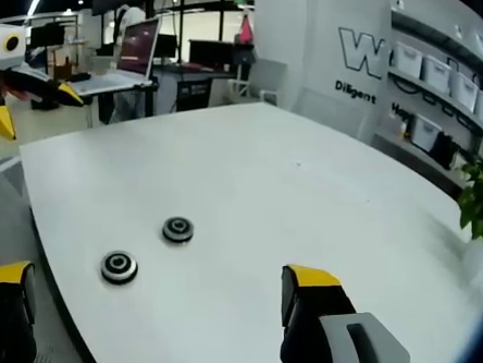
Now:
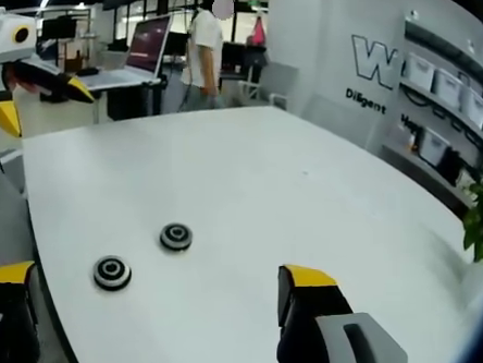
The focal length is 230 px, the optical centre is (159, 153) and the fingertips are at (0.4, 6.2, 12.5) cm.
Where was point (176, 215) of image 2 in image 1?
[176, 210]
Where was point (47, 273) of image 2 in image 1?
[53, 270]
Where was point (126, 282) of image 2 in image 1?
[133, 276]
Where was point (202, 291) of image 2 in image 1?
[207, 281]
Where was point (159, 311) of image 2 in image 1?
[166, 302]
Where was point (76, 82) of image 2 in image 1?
[67, 87]
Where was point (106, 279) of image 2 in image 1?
[113, 273]
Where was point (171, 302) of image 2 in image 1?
[177, 293]
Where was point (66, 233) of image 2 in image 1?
[70, 232]
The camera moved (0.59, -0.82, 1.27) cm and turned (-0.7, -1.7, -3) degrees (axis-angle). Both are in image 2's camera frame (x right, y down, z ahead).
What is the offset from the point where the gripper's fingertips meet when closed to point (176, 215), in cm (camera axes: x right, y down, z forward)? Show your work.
Same point in image 1: (176, 210)
Lens distortion: small
Without the rotation = (176, 210) rotated by (0.7, 1.7, 3) degrees = (180, 208)
Shift in y = 208 − 215 = -7 px, too small to triangulate
Estimated depth ≈ 35.5 cm
Right of the camera ≈ 2.7 cm
Down from the camera ≈ 9.7 cm
From the fingertips = (right, down, depth) − fingertips = (2.7, 9.7, 35.5) − (0.4, 6.2, 12.5) = (2.3, 3.5, 23.0) cm
Between the fingers? no
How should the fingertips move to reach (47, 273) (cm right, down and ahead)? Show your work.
Same point in image 1: (53, 270)
Lens distortion: too large to triangulate
Estimated depth ≈ 23.1 cm
Right of the camera ≈ -13.7 cm
Down from the camera ≈ 14.6 cm
From the fingertips = (right, down, depth) − fingertips = (-13.7, 14.6, 23.1) − (0.4, 6.2, 12.5) = (-14.1, 8.4, 10.6) cm
Between the fingers? no
